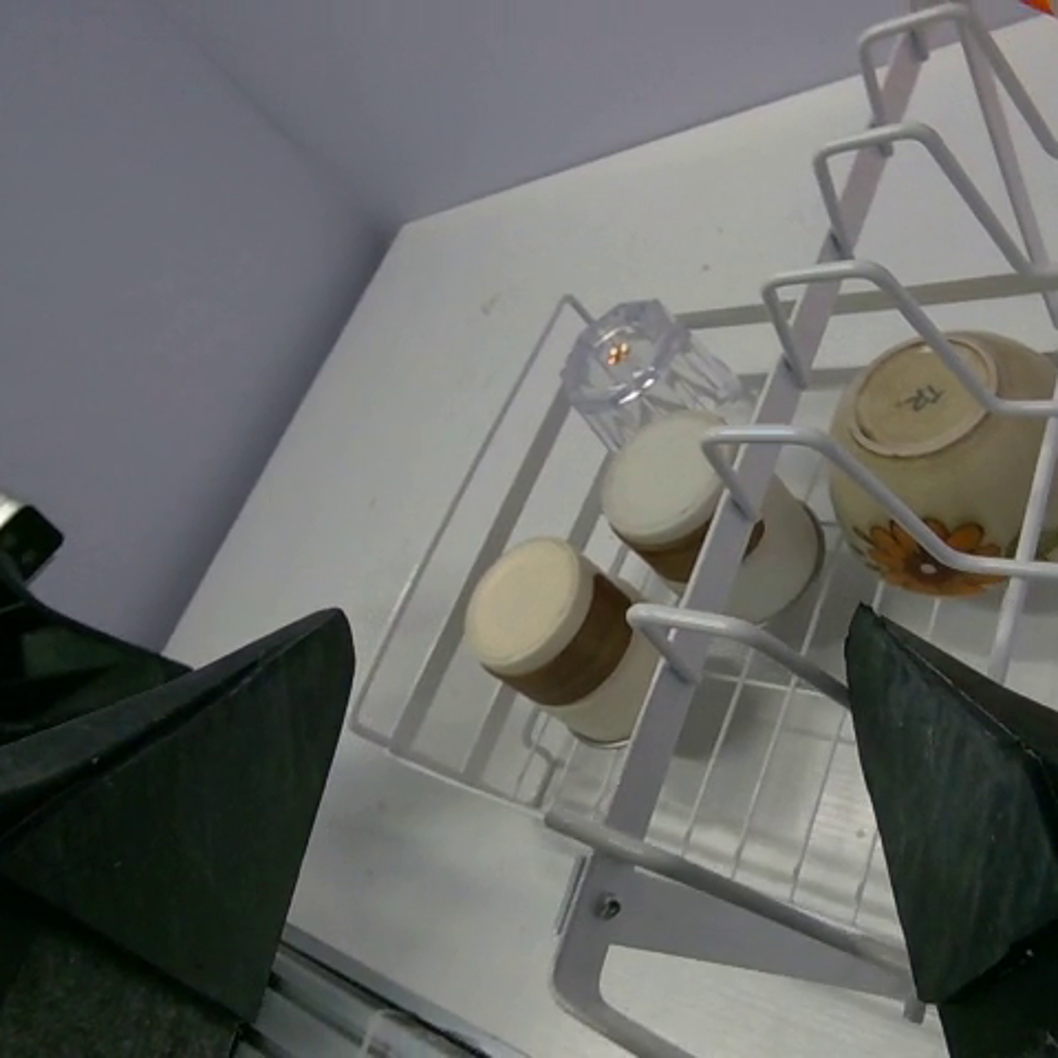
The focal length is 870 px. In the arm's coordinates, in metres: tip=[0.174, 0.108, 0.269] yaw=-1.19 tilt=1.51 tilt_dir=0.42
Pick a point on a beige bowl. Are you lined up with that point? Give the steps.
Beige bowl: at (957, 461)
Going straight down, the gripper lands at: (1008, 912)
Error right in the picture ≈ 0.040 m (measured in the arm's xy plane; from this camera angle, the point appears left of the landing spot)
Error up in the picture ≈ 0.133 m
Picture right, in the arm's axes = (cos(yaw), sin(yaw)) = (cos(-1.19), sin(-1.19)) = (0.372, -0.928)
Picture up, in the arm's axes = (-sin(yaw), cos(yaw)) = (0.928, 0.372)
Move = error right × picture right + error up × picture up = 0.040 × (0.372, -0.928) + 0.133 × (0.928, 0.372) = (0.138, 0.012) m
Goal = tip + move = (0.174, 0.108) + (0.138, 0.012) = (0.312, 0.120) m
Distance to move = √(0.138² + 0.012²) = 0.139 m
Lined up (within 0.02 m)? 0.139 ≥ 0.02, so no
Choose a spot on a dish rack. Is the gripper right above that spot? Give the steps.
Dish rack: at (728, 832)
Going straight down, the gripper lands at: (1008, 912)
Error right in the picture ≈ -0.118 m
Error up in the picture ≈ 0.048 m
Picture right, in the arm's axes = (cos(yaw), sin(yaw)) = (cos(-1.19), sin(-1.19)) = (0.372, -0.928)
Picture up, in the arm's axes = (-sin(yaw), cos(yaw)) = (0.928, 0.372)
Move = error right × picture right + error up × picture up = -0.118 × (0.372, -0.928) + 0.048 × (0.928, 0.372) = (0.001, 0.127) m
Goal = tip + move = (0.174, 0.108) + (0.001, 0.127) = (0.175, 0.235) m
Distance to move = √(0.001² + 0.127²) = 0.127 m
Lined up (within 0.02 m)? 0.127 ≥ 0.02, so no
